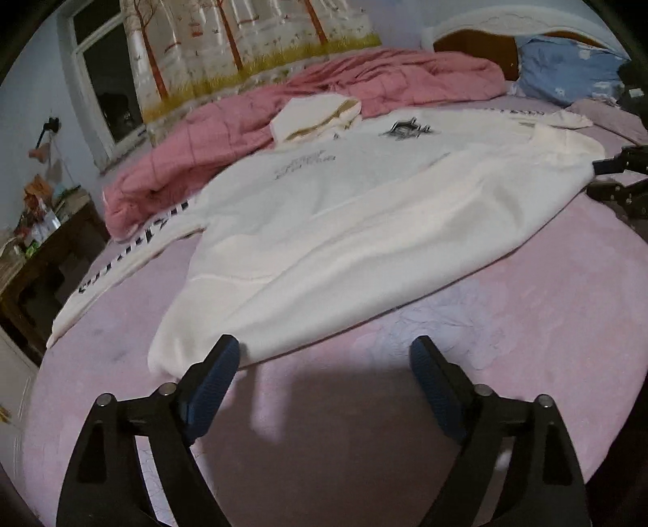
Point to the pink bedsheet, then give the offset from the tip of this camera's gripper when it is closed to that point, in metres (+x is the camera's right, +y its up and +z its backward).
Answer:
(526, 316), offset (0.103, 0.012, 0.039)

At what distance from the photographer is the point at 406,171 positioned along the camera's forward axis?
0.263m

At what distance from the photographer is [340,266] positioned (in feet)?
0.482

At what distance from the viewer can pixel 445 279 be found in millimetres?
123

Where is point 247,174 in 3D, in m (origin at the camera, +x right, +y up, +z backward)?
(-0.152, 0.195, -0.462)

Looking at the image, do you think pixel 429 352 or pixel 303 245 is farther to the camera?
pixel 303 245

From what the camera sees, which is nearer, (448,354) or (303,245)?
(448,354)

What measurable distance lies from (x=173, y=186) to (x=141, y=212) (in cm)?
12.3

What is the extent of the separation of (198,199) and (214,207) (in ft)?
0.323

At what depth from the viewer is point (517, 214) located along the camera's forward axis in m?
0.132

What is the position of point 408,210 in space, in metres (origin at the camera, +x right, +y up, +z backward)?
(0.065, 0.045, -0.176)

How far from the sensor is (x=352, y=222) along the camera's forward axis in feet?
0.654

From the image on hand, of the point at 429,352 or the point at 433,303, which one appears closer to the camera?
the point at 429,352

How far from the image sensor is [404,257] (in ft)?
0.457

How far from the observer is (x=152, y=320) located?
7.64 inches

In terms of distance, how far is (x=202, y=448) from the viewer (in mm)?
92

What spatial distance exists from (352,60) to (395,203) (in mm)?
911

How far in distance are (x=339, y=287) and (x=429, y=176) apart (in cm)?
14.5
